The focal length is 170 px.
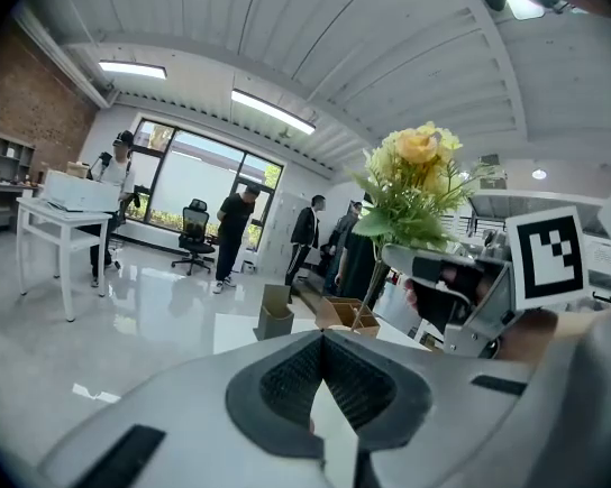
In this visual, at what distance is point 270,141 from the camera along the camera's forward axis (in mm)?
3322

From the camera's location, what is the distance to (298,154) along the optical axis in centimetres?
362.2

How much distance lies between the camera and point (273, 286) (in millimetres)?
465

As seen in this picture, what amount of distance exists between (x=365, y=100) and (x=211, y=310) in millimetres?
3037

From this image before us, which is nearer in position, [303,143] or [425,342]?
[425,342]

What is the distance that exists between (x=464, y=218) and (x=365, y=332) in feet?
25.361

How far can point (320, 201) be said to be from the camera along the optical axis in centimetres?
278.3

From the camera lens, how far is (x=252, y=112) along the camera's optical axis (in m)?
2.496

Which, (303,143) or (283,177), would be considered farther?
(283,177)

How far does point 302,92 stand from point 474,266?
244.2 centimetres

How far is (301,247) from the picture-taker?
2.612 m

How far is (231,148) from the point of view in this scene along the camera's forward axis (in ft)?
10.814

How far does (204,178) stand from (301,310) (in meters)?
3.214

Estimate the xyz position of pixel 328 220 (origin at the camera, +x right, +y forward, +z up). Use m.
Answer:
(0.583, 4.262, 0.606)

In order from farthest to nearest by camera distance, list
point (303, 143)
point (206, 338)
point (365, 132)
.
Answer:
point (303, 143) > point (365, 132) > point (206, 338)

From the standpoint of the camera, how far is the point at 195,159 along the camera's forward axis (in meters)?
3.046

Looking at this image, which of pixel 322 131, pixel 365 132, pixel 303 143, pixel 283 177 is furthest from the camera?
pixel 283 177

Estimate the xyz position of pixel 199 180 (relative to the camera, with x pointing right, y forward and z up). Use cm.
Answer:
(-222.3, 315.5, 133.8)

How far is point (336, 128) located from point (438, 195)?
290.7 centimetres

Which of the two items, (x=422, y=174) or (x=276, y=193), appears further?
(x=276, y=193)

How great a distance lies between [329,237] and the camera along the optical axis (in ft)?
14.175

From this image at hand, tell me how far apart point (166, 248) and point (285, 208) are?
2.505 meters

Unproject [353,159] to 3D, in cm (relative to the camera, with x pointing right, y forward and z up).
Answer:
(95.9, 320.0, 174.4)
